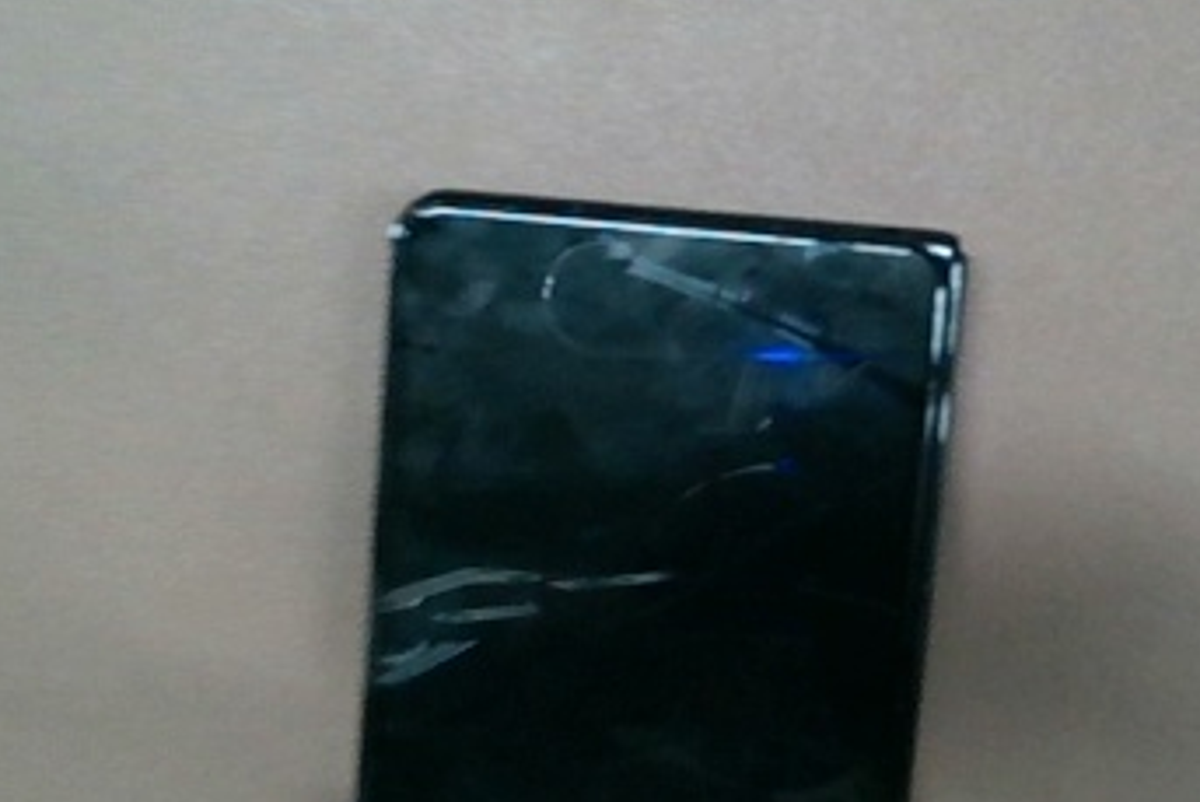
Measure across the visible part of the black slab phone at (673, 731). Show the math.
Physical size ~ 7.3 cm
Edges: (365, 712), (910, 747)
Size in the image = sqrt((910 - 365)**2 + (747 - 712)**2) = 546 px
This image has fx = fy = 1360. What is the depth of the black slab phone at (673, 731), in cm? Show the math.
Distance from the camera = focal length * physical size / size in the image = 1360 * 7.3 / 546 = 18.2 cm
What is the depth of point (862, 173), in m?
0.175
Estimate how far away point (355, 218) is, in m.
0.179
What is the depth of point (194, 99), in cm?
17.9
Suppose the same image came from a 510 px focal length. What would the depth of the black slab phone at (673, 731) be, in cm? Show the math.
Distance from the camera = focal length * physical size / size in the image = 510 * 7.3 / 546 = 6.8 cm
